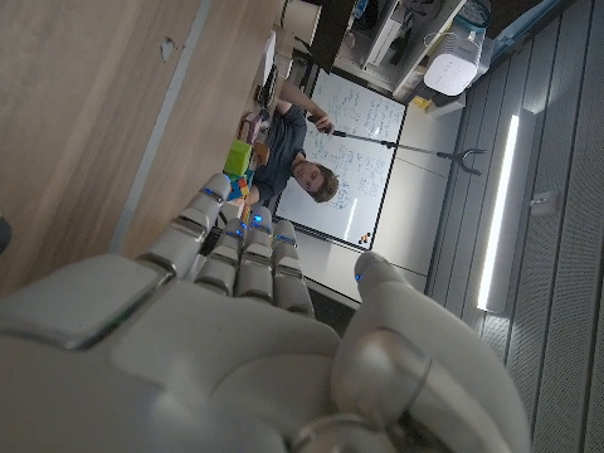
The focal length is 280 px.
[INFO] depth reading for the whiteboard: 7.1 feet
